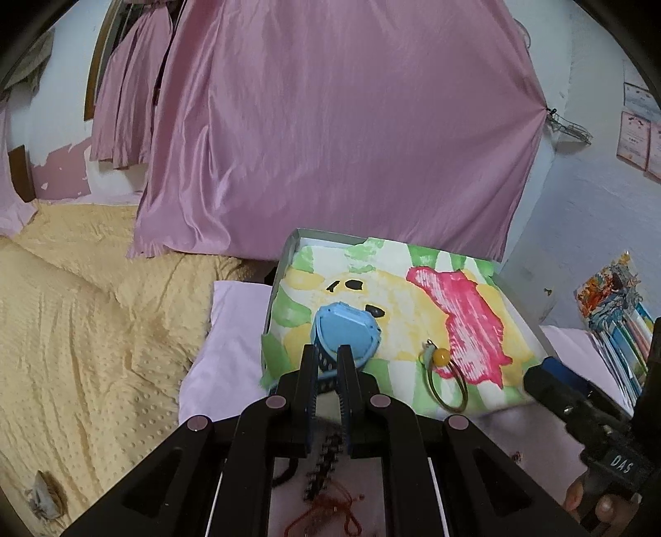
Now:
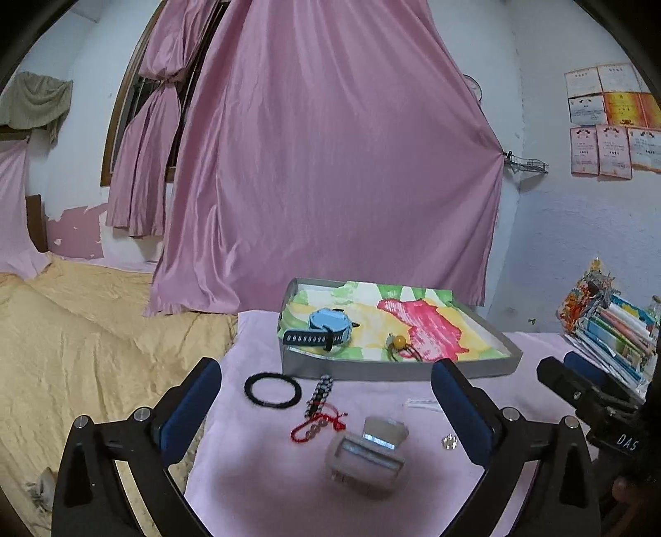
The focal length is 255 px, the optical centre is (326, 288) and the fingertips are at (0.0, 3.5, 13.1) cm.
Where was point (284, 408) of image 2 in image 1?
[274, 485]
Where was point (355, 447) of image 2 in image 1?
out of view
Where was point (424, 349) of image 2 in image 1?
[466, 361]
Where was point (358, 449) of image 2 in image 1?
out of view
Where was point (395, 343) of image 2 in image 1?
[437, 359]
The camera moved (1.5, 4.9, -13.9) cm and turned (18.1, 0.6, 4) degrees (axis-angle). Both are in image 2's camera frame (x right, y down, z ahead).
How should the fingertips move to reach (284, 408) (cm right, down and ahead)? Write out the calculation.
Match in image 1: (274, 485)
Lens distortion: too large to triangulate
Estimated depth ~ 21.6 cm
Right of the camera ~ -4.0 cm
Down from the camera ~ 11.2 cm
From the fingertips = (right, down, depth) - fingertips = (-4.0, 11.2, 21.6) - (0.0, 3.5, 13.1) = (-4.0, 7.7, 8.5) cm
Between the fingers? no
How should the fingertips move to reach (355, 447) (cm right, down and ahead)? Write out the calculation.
Match in image 1: out of view, so can't triangulate
Estimated depth ~ 16.7 cm
Right of the camera ~ 2.2 cm
Down from the camera ~ 12.2 cm
From the fingertips = (right, down, depth) - fingertips = (2.2, 12.2, 16.7) - (0.0, 3.5, 13.1) = (2.2, 8.7, 3.6) cm
Between the fingers? no
